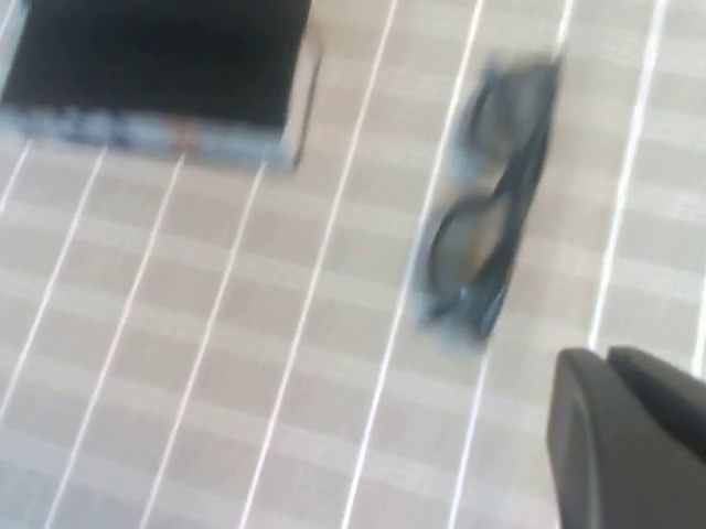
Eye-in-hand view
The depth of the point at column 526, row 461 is 0.317 metres.
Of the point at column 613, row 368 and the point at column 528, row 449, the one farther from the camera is the point at column 528, row 449.
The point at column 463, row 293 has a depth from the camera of 0.342 metres.
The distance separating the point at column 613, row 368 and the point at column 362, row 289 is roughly 0.249 metres.
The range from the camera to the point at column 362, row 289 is 0.353 metres.
